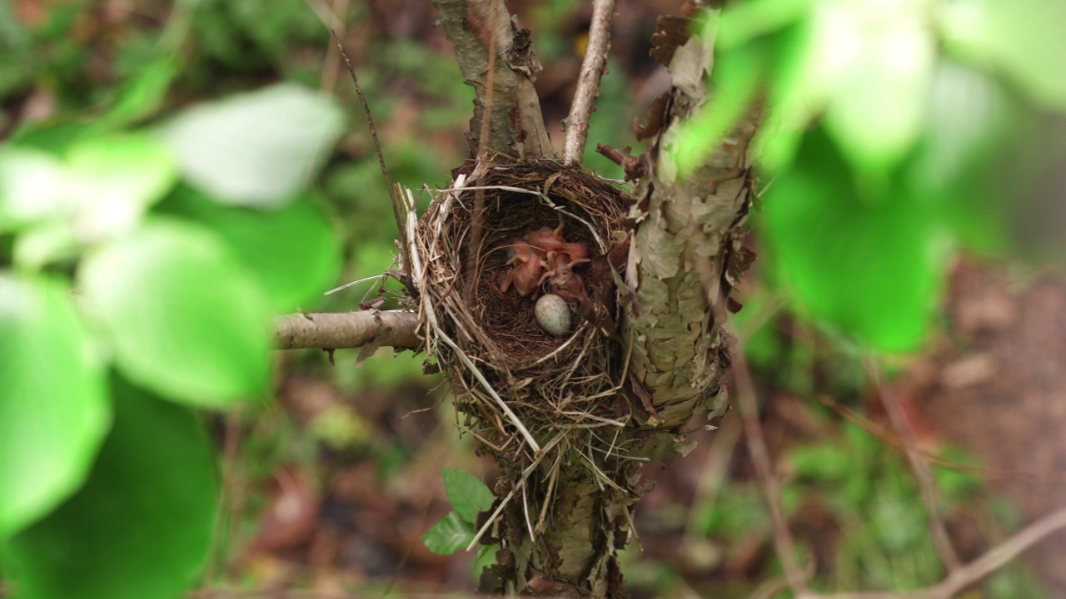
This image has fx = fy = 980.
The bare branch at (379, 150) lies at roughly 36 centimeters from the camera.
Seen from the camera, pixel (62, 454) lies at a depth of 18 centimeters.
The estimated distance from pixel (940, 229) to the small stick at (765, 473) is 35 centimeters.
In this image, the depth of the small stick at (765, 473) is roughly 52 centimeters.
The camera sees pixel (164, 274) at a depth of 19 centimeters.
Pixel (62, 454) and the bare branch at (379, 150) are 20 centimeters apart.
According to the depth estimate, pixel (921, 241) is 19 centimeters from the camera.
